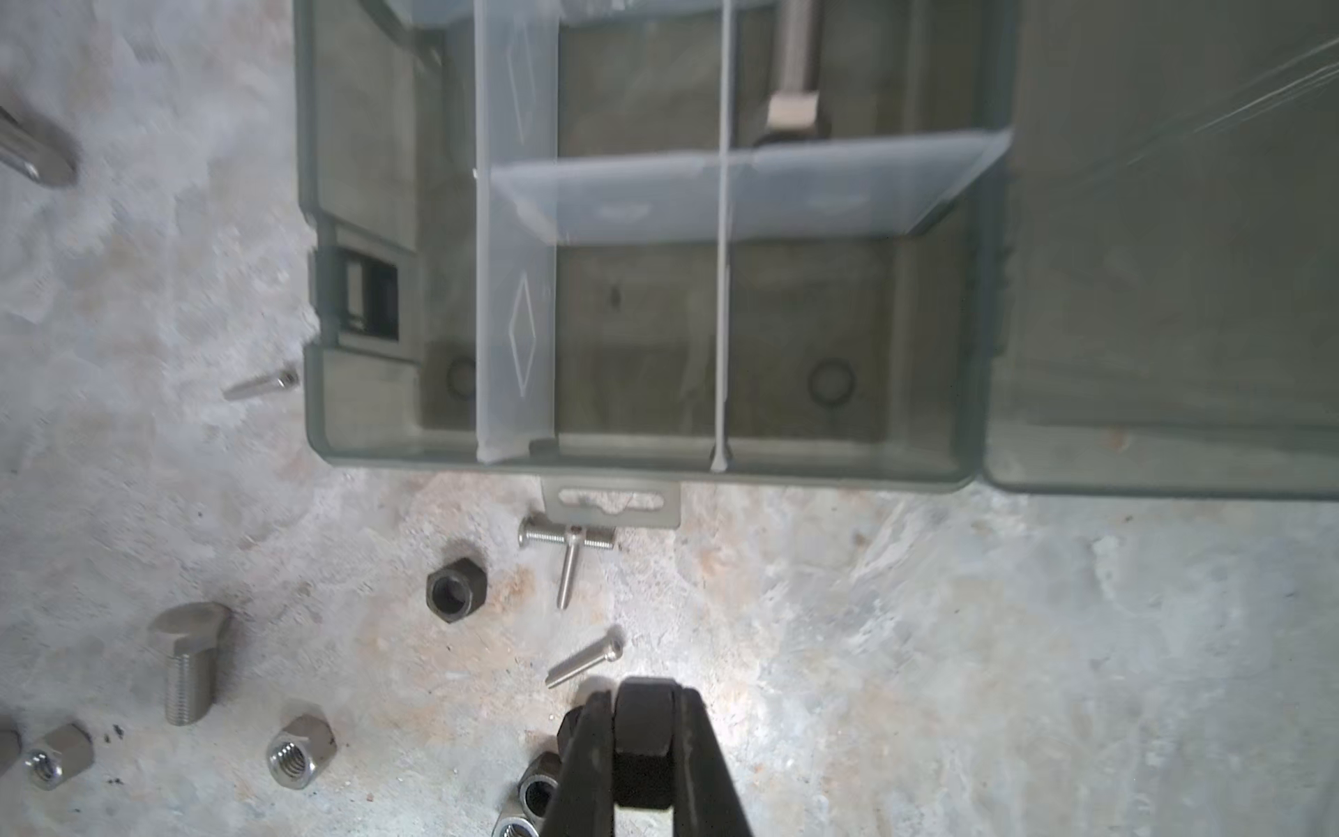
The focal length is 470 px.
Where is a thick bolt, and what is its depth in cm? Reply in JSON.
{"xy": [188, 629], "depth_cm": 20.2}
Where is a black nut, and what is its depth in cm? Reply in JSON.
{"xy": [457, 585], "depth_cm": 19.4}
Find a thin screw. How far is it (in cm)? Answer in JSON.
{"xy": [607, 649], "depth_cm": 18.4}
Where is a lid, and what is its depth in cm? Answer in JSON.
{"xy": [1164, 381], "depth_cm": 15.1}
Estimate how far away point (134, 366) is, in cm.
21.9
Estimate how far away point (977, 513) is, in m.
0.164
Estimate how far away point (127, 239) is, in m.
0.214
